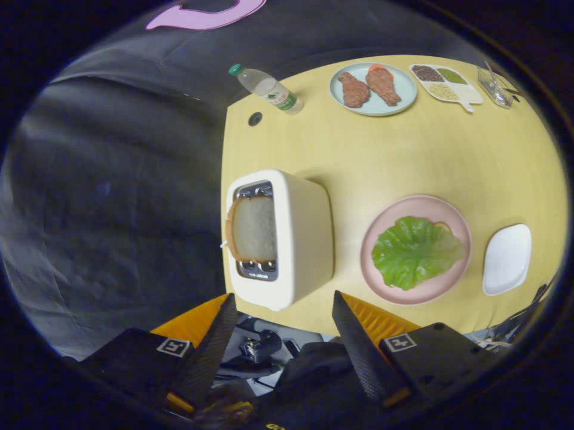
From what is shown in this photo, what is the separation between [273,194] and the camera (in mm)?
262

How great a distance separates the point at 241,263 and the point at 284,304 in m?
0.098

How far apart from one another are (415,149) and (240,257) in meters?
0.369

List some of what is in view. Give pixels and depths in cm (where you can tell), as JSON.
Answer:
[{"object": "bread slice", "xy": [252, 229], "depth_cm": 23.5}, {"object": "green lettuce leaf", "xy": [414, 252], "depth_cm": 27.2}, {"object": "pale blue plate", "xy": [403, 89]}, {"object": "white toaster", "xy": [302, 236], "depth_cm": 26.6}, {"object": "clear box", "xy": [494, 86]}, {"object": "yellow table", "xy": [406, 154], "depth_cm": 30.7}]

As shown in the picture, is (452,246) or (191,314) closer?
(191,314)

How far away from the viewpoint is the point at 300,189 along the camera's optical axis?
11.15 inches

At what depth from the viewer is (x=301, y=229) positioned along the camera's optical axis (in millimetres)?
263

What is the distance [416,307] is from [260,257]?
1.027ft

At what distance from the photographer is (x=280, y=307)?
0.232 m

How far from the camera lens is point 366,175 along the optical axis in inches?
13.84

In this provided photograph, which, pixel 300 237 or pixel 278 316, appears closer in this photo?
pixel 300 237

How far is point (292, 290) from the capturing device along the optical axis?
0.230 m

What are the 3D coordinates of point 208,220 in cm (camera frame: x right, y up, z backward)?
(-33.1, -2.5, -77.9)

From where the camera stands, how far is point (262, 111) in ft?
1.706

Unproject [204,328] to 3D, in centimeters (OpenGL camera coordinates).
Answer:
(-4.7, -7.3, -8.6)

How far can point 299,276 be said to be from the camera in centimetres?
24.8

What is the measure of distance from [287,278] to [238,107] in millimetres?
663

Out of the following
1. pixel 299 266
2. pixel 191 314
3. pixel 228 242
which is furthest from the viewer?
pixel 299 266
